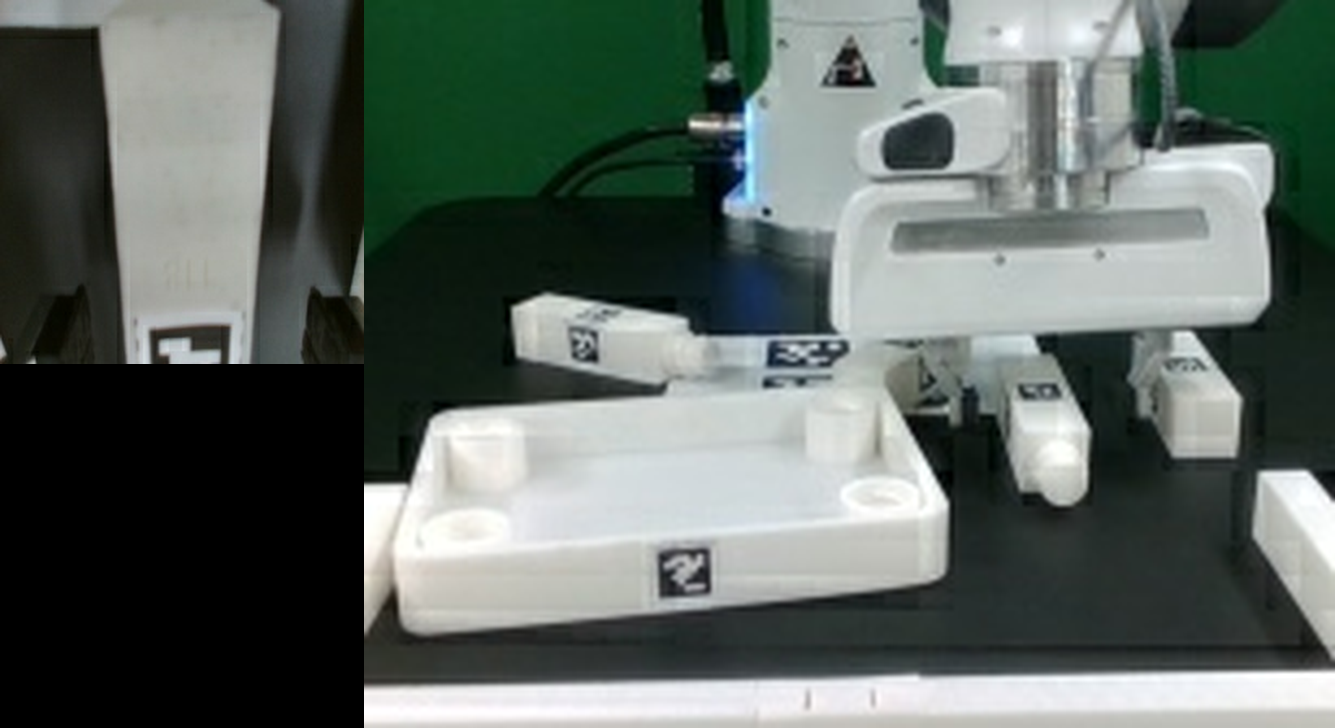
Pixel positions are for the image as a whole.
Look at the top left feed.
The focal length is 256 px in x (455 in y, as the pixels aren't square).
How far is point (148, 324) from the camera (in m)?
0.061
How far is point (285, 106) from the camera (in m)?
0.081
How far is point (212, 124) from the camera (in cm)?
4.9
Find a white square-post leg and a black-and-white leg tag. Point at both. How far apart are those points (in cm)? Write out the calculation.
White square-post leg: at (187, 179), depth: about 5.2 cm
Black-and-white leg tag: at (183, 345), depth: about 6.3 cm
Offset across the image: about 2.3 cm
Depth offset = 6.3 - 5.2 = 1.1 cm
Straight-line distance = sqrt(offset across the image^2 + depth offset^2) = sqrt(2.3^2 + 1.1^2) = 2.5 cm
